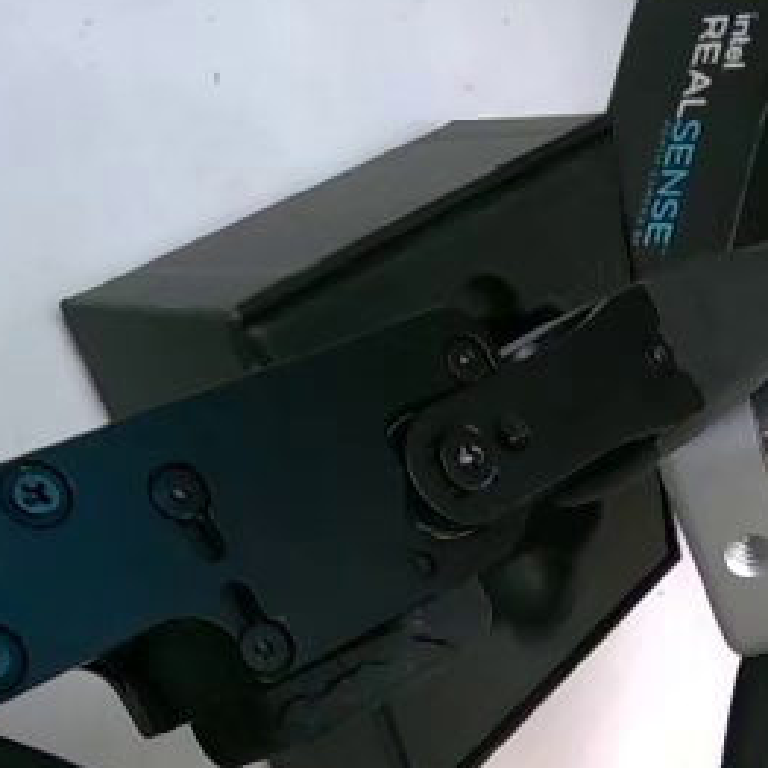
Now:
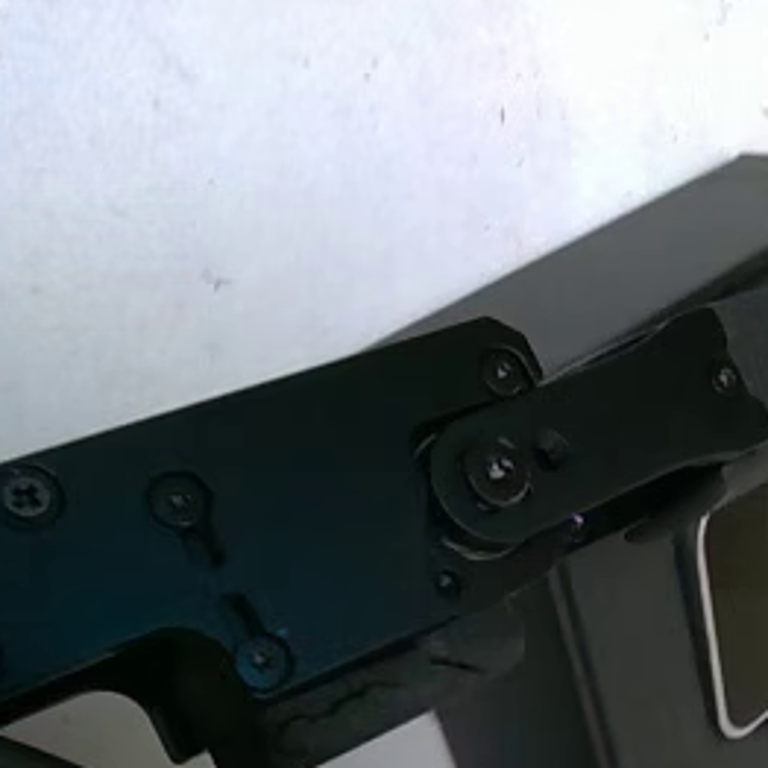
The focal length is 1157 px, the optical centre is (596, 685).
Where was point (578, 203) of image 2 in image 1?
[298, 161]
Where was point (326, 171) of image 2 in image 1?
[49, 119]
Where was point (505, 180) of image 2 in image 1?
[225, 136]
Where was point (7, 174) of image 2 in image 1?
out of view
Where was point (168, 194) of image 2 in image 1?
out of view
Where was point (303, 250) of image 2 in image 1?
[33, 192]
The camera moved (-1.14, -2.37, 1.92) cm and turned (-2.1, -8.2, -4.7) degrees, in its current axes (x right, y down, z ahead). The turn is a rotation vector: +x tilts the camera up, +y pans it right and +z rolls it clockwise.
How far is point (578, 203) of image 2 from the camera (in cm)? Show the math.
In image 1: (298, 161)
Lens distortion: small
With the camera's turn undone = (298, 161) rotated by (2.1, 8.2, 4.7) degrees = (511, 106)
Disparity in y = 106 - 203 = -97 px
Pixels from centre = 106 - 685 = -579 px
Depth = (focal length * move down - pixels from centre * move ahead) / disparity = (1157 * (-2.37) - (-579) * 1.92) / (-97) = (-2742.09 - (-1111.68)) / (-97) = -1630.41 / (-97) = 16.8 cm
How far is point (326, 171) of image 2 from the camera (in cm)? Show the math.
In image 1: (49, 119)
Lens distortion: too large to triangulate
Estimated depth ~ 13.7 cm
